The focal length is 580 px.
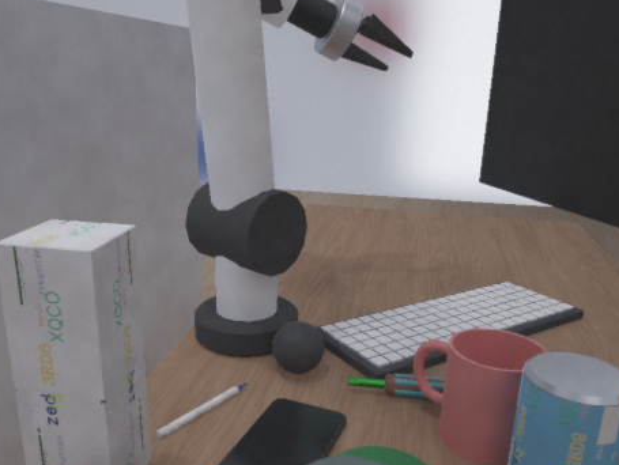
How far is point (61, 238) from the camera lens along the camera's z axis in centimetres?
38.1

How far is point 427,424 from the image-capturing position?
54.1 cm

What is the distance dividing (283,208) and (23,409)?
33.6 centimetres

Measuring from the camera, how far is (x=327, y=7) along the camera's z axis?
781mm

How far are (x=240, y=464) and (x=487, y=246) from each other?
0.791 m

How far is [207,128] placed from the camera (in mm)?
613

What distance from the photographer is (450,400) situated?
49.8cm

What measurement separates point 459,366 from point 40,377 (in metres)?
0.325

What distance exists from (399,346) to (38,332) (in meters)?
0.405

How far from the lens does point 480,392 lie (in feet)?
1.549

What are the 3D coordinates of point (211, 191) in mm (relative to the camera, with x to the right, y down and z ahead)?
(-109, -46, 645)

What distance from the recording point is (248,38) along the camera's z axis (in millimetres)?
580

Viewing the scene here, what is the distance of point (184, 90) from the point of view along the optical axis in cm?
137.5

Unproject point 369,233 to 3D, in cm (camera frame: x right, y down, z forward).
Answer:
(12.3, 0.2, 119.8)

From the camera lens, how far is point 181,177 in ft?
4.572

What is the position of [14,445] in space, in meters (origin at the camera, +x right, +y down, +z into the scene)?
(-0.445, 0.321, 0.844)
